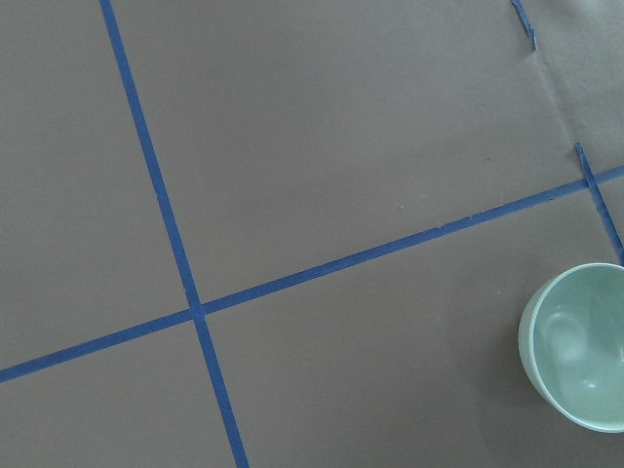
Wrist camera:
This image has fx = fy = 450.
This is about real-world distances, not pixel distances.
### The spot at (3,135) from the spot at (445,87), distance?
approx. 414 millimeters

### Estimate how far the spot at (51,91) lies from the spot at (547,150) in the physical scene.
approx. 476 millimeters

### What's the distance to the spot at (445,87) from the camera position?
approx. 451 millimeters

